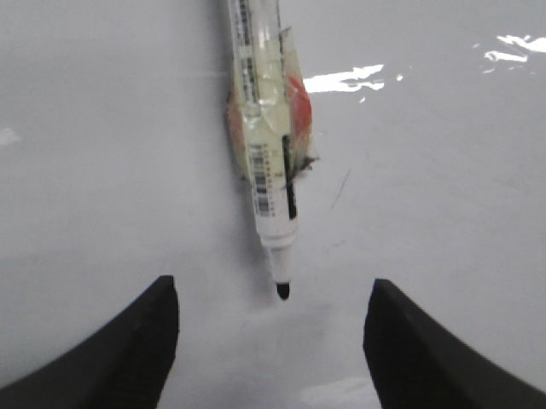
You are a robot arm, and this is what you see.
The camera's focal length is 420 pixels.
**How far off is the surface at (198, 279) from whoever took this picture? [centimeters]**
It's roughly 16.2 centimetres from the lens.

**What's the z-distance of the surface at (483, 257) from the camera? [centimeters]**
17.9 centimetres.

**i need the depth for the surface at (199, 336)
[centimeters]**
That's 16.7 centimetres.

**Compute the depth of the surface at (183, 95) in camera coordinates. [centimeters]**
About 14.9 centimetres from the camera.

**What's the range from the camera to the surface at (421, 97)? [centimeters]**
16.1 centimetres.

